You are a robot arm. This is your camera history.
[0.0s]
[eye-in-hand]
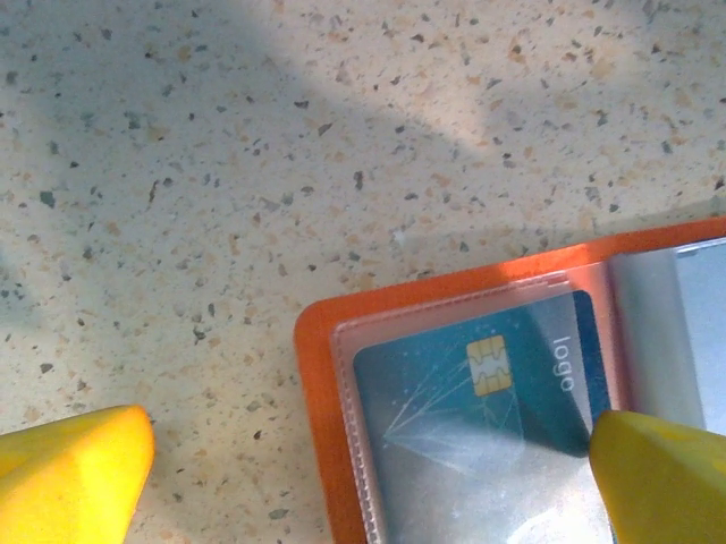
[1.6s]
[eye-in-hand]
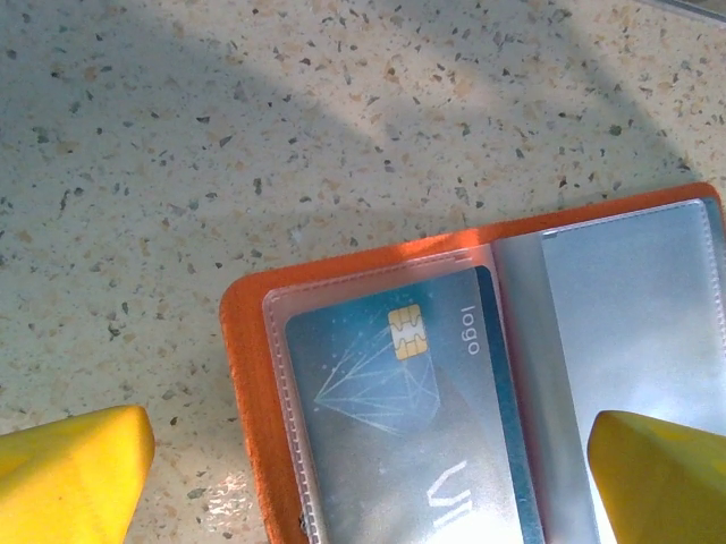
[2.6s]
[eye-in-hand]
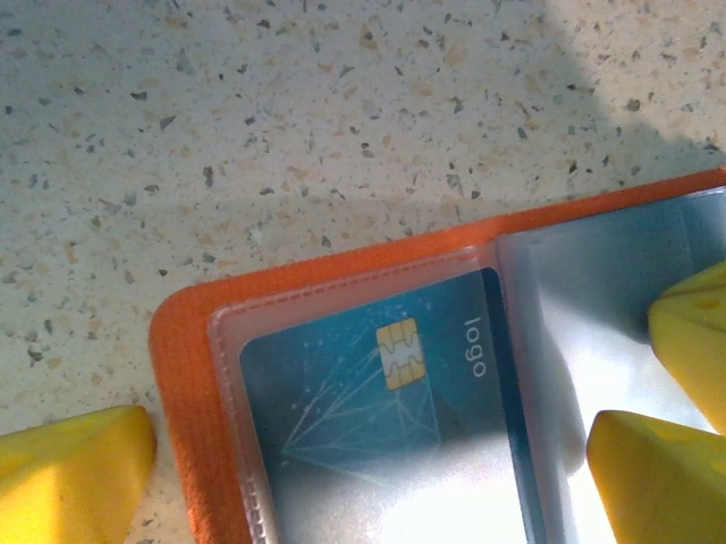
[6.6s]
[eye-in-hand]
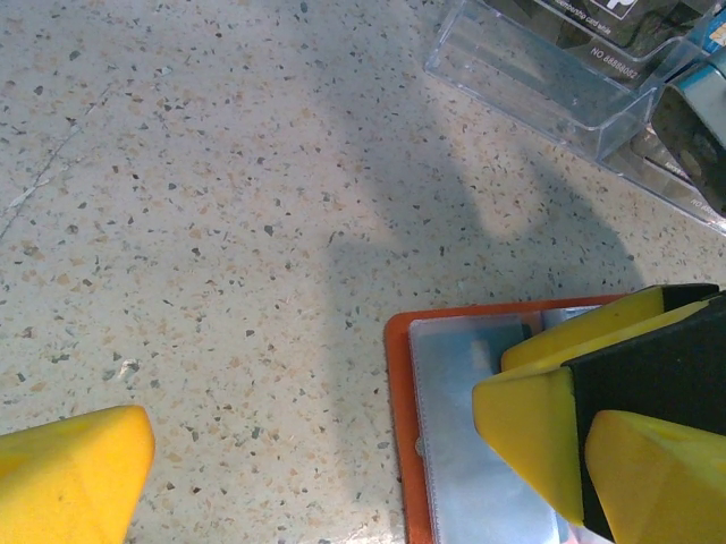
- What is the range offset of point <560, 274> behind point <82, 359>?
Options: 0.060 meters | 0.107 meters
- 0.060 meters
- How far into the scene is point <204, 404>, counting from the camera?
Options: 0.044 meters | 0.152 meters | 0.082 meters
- 0.152 meters
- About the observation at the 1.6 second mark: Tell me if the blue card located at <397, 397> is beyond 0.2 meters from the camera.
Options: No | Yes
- No
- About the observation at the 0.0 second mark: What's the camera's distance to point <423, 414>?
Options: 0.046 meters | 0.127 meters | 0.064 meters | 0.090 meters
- 0.090 meters
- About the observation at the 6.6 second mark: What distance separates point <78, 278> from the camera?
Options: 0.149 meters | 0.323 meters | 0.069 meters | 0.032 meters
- 0.149 meters
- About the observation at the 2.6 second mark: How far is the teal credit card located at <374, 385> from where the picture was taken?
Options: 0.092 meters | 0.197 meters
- 0.092 meters
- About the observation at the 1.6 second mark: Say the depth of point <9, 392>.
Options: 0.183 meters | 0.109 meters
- 0.109 meters
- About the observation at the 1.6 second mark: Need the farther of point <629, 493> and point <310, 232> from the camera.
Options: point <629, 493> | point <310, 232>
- point <310, 232>
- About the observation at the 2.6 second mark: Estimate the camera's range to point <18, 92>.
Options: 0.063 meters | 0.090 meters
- 0.090 meters
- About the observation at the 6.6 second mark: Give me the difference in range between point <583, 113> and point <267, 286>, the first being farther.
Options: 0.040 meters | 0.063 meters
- 0.063 meters
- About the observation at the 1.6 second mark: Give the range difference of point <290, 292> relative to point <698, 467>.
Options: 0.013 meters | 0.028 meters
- 0.028 meters
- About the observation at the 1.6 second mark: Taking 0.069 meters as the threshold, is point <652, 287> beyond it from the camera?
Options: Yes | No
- Yes
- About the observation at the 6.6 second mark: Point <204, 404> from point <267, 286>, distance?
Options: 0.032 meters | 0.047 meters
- 0.047 meters
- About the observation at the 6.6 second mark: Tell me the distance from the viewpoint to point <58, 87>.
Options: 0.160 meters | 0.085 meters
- 0.160 meters
